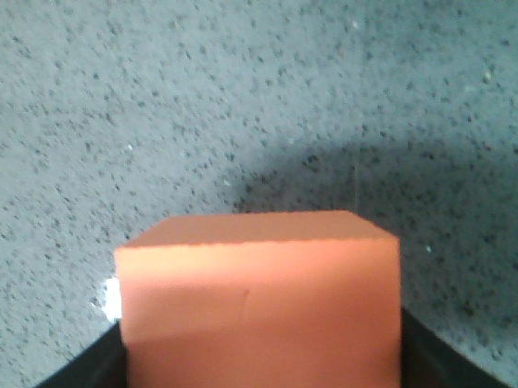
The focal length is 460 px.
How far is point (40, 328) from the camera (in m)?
0.20
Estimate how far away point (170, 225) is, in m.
0.12
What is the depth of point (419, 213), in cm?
17.6
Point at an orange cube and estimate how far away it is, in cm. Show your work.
Pixel: (261, 319)
Endpoints: (121, 327), (399, 327)
Size in the image = 399 - 121 = 278 px
Real size ≈ 5.8 cm
Depth = focal length · real size / size in the image = 460 · 5.8 / 278 = 9.6 cm
